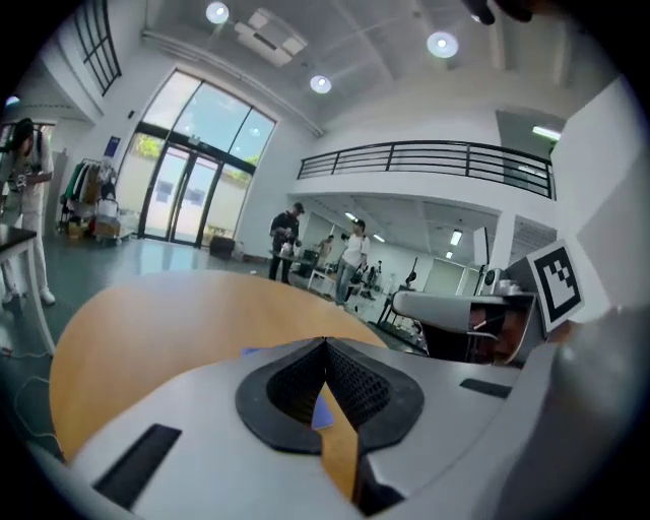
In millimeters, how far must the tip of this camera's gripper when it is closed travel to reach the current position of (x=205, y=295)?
557

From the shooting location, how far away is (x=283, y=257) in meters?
2.26

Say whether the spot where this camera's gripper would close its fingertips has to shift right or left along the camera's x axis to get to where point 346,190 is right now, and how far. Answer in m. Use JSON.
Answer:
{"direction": "right", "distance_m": 0.511}

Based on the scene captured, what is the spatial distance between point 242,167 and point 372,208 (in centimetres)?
380.9

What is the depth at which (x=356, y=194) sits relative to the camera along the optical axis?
119.61 inches

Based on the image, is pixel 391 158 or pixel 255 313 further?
pixel 391 158

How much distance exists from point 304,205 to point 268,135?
2491mm

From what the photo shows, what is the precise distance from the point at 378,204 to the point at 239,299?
3.96 meters

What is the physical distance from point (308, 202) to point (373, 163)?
8.875 ft

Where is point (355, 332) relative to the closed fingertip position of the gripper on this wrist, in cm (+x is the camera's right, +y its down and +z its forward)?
(13.2, 23.5, 50.0)

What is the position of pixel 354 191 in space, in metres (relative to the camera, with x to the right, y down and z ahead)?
(0.667, -1.517, 2.976)

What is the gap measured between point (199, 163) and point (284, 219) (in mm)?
2891

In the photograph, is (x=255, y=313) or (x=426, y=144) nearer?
(x=255, y=313)

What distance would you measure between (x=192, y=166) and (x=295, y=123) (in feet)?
10.77

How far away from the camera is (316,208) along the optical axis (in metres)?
5.42

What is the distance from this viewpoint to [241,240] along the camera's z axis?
4.04 metres

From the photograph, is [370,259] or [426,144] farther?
[370,259]

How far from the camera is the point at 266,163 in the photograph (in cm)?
378.3

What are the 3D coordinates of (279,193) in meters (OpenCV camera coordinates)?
(-1.306, -2.165, 4.347)

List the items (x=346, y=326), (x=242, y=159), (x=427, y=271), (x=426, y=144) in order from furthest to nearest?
(x=427, y=271), (x=242, y=159), (x=426, y=144), (x=346, y=326)

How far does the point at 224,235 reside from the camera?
387.2cm

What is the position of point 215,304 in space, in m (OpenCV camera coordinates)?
(-0.358, 0.134, 0.447)

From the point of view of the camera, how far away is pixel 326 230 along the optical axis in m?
6.27

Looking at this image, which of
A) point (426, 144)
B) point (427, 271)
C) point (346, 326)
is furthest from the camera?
point (427, 271)

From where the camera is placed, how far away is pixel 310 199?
16.760ft

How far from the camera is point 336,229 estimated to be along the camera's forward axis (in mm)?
6513

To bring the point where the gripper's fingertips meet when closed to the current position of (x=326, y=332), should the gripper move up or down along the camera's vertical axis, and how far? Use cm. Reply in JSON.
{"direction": "down", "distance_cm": 20.0}
